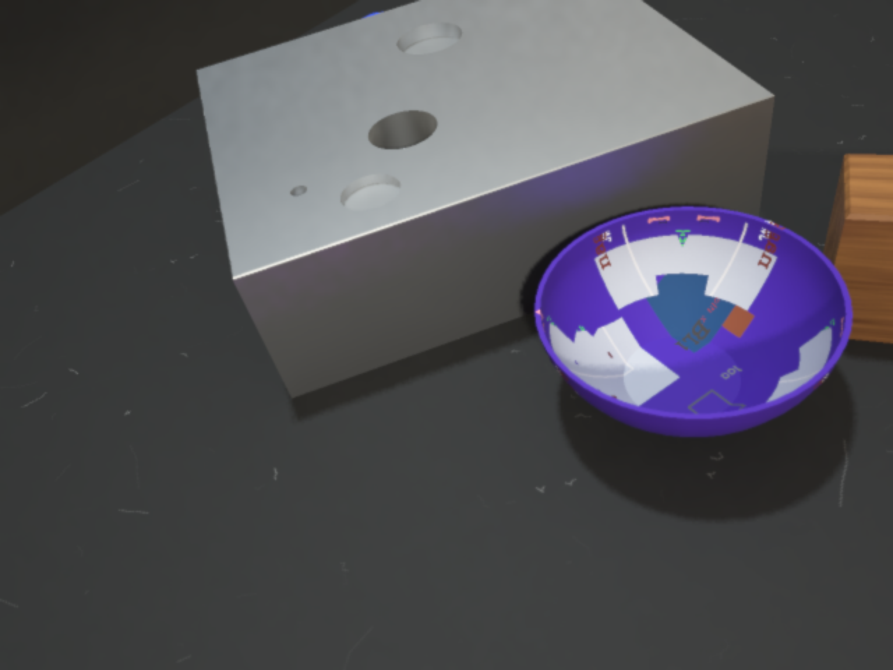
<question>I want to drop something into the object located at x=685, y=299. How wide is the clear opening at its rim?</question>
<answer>9.2 centimetres</answer>
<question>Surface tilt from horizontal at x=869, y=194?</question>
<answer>0 degrees</answer>
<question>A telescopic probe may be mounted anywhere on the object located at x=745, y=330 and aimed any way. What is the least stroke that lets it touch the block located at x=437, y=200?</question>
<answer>0.9 centimetres</answer>
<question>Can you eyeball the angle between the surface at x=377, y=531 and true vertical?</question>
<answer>90 degrees</answer>
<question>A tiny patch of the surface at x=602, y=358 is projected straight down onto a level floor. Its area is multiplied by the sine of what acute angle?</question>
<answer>46 degrees</answer>
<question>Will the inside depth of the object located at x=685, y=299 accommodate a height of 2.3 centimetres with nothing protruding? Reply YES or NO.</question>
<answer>YES</answer>
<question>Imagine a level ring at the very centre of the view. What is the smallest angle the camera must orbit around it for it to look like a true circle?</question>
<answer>45 degrees</answer>
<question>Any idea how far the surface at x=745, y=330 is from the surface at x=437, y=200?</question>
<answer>11.8 centimetres</answer>
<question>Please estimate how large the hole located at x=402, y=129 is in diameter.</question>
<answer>2.8 centimetres</answer>
